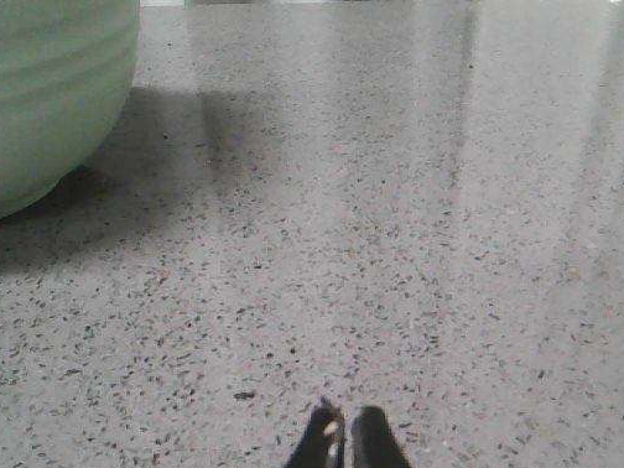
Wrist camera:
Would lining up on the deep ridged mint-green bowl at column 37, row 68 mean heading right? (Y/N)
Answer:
N.
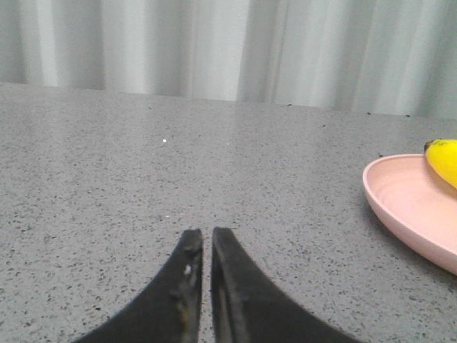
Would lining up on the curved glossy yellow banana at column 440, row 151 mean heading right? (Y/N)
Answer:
Y.
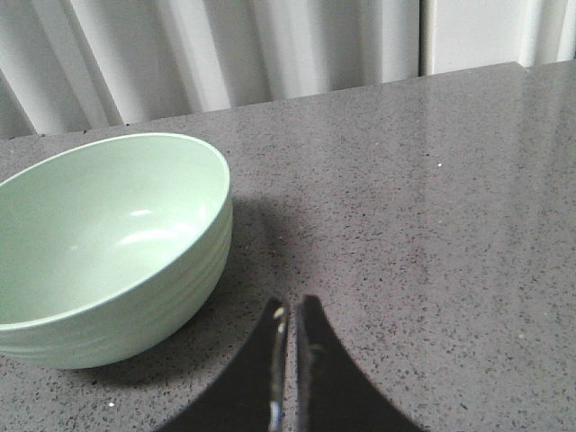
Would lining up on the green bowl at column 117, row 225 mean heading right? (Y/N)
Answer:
N.
